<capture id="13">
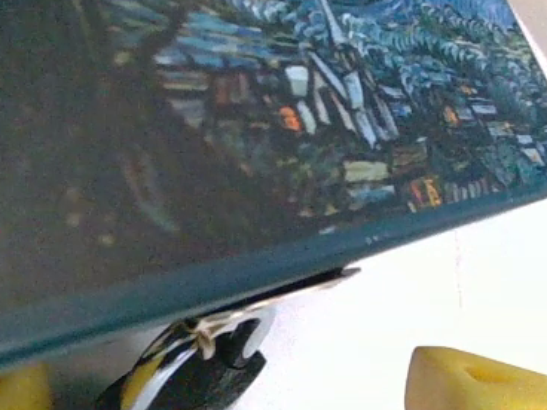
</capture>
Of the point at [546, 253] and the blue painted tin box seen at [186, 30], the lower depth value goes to the blue painted tin box seen at [186, 30].
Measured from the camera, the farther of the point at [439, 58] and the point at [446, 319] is the point at [446, 319].
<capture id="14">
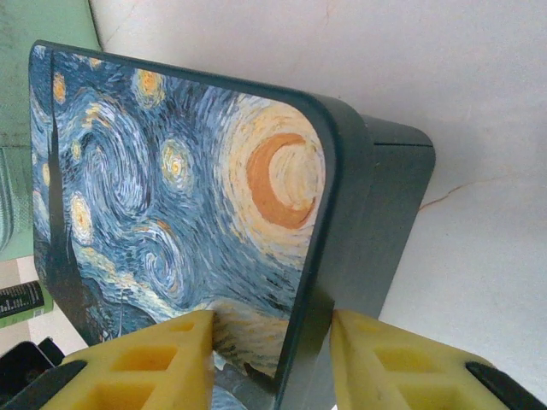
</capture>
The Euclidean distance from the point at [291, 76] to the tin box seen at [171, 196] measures 3 inches.
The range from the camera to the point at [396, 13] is 5 inches.
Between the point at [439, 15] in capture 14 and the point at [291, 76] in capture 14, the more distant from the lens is the point at [291, 76] in capture 14.
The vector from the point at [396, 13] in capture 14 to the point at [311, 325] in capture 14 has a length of 4 inches.
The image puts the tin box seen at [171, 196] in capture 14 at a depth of 4 inches.
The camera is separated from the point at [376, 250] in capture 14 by 4 inches.
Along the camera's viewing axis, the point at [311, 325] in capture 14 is 3 inches out.
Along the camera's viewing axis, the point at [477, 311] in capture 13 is 9 inches out.
